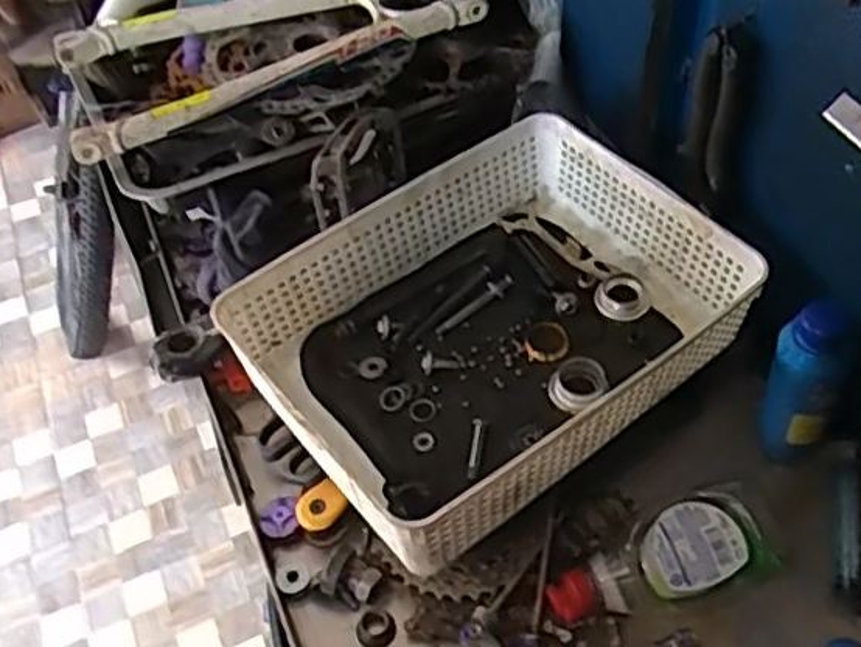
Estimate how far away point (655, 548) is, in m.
0.575
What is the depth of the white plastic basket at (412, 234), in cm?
65.6
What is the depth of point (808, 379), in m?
0.588
